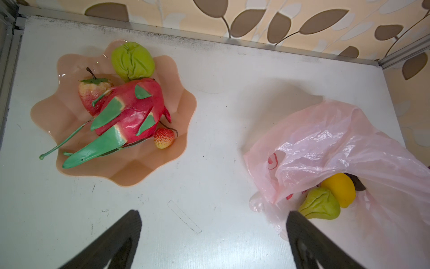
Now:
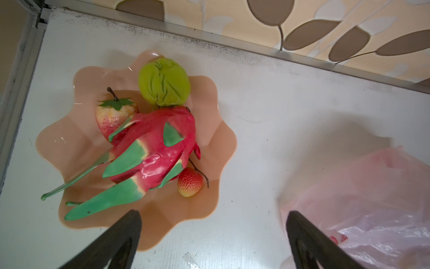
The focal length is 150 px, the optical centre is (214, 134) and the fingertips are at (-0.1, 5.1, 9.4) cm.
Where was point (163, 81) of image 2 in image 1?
[131, 57]
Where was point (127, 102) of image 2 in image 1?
[104, 80]
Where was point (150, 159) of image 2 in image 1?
[127, 111]
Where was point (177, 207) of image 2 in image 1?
[155, 158]
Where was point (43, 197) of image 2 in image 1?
[41, 156]
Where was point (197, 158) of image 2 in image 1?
[168, 121]
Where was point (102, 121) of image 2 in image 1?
[85, 94]
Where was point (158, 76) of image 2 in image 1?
[126, 54]
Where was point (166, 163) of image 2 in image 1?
[140, 114]
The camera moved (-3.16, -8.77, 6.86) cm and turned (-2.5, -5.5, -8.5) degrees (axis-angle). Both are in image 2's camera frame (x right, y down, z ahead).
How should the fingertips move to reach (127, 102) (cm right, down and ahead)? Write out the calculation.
In image 1: (104, 80)
Lens distortion: small
With the camera's turn undone = (104, 80) rotated by (2.5, 5.5, 8.5) degrees = (132, 62)
Parallax in y = 62 − 102 = -40 px
Pixels from centre = 62 − 134 = -72 px
Depth = (focal length × move down − pixels from centre × move ahead) / parallax = (150 × (-8.77) − (-72) × 6.86) / (-40) = (-1315.5 − (-493.92)) / (-40) = -821.58 / (-40) = 20.5 cm
Right of the camera ≈ -11.8 cm
Down from the camera ≈ -4.1 cm
Offset = (right, down, depth) − fingertips = (-11.8, -4.1, 20.5) − (-0.1, 5.1, 9.4) = (-11.7, -9.2, 11.1) cm
Is that point where the fingertips would close? no
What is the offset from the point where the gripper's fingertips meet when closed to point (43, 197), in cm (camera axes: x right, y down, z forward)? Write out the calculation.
In image 1: (41, 156)
Lens distortion: small
With the camera's turn undone = (41, 156) rotated by (2.5, 5.5, 8.5) degrees = (71, 125)
Parallax in y = 125 − 197 = -72 px
Pixels from centre = 125 − 134 = -9 px
Depth = (focal length × move down − pixels from centre × move ahead) / parallax = (150 × (-8.77) − (-9) × 6.86) / (-72) = (-1315.5 − (-61.74)) / (-72) = -1253.76 / (-72) = 17.4 cm
Right of the camera ≈ -19.9 cm
Down from the camera ≈ 6.9 cm
Offset = (right, down, depth) − fingertips = (-19.9, 6.9, 17.4) − (-0.1, 5.1, 9.4) = (-19.8, 1.8, 8.0) cm
Is that point where the fingertips would close? no
